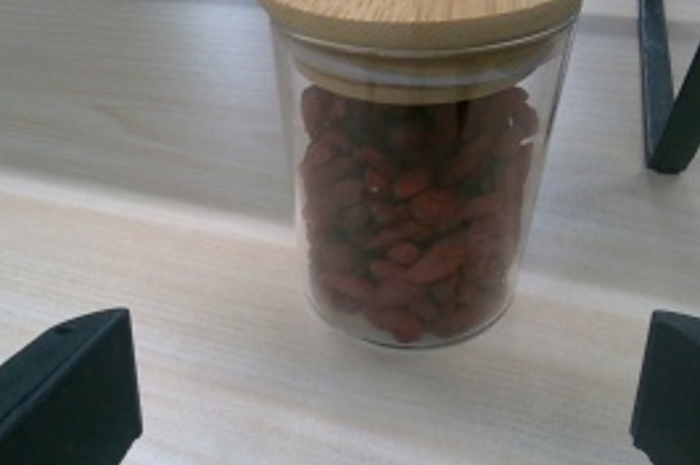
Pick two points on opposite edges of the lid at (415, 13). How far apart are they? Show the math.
True size ≈ 7.4 cm
Opposite edges: (270, 13), (574, 13)
Size in the image = 574 − 270 = 304 px
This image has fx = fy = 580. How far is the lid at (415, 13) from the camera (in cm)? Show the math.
Depth = focal length × true size / size in the image = 580 × 7.4 / 304 = 14.1 cm
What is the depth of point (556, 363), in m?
0.20
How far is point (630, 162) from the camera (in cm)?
29.0
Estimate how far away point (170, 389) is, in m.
0.20
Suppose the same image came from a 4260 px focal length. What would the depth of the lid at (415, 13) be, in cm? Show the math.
Depth = focal length × true size / size in the image = 4260 × 7.4 / 304 = 103.7 cm
